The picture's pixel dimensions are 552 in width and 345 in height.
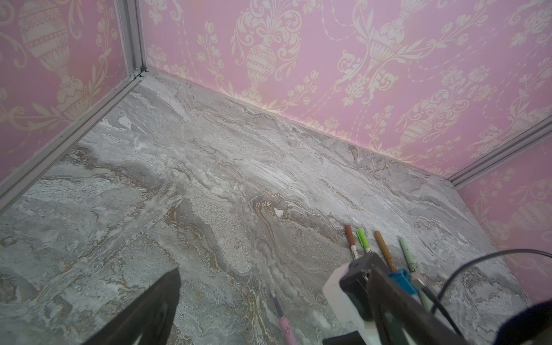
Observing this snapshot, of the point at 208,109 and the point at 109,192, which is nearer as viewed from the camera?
the point at 109,192

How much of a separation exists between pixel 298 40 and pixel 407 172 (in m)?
0.561

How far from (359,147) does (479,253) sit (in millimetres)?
438

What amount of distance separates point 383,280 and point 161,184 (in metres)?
0.361

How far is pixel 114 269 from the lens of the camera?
0.255m

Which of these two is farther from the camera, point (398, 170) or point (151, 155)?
point (398, 170)

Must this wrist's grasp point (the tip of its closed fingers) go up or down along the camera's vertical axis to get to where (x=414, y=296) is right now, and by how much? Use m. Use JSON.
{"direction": "down", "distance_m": 0.033}

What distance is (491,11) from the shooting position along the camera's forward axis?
1.429 feet

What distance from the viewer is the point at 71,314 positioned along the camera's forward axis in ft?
0.719

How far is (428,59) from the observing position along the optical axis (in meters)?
0.508

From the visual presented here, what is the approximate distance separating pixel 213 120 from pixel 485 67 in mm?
729

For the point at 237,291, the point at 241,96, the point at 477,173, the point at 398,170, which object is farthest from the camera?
the point at 477,173

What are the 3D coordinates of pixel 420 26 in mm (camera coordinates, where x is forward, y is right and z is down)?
(461, 349, -320)

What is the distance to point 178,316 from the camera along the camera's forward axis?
0.250m

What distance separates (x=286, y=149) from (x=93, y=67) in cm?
46.4

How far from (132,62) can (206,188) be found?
1.384ft

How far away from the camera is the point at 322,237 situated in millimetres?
401

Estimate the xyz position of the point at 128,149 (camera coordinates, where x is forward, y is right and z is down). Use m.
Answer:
(0.362, -0.272, -0.035)

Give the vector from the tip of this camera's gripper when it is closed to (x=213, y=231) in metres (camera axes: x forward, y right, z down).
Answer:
(0.235, -0.103, 0.048)

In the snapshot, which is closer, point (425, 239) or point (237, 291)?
point (237, 291)

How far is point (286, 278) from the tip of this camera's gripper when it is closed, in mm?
262

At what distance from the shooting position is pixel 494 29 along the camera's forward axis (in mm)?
458

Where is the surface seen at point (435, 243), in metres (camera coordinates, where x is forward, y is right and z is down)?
(0.515, 0.432, 0.184)

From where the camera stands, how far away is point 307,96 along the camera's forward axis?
59.6cm

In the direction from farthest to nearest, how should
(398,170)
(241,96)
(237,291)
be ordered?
1. (398,170)
2. (241,96)
3. (237,291)

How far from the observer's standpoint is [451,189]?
73.2 centimetres

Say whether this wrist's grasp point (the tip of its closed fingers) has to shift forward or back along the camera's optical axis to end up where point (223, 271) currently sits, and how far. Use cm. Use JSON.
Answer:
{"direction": "forward", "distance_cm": 20.4}
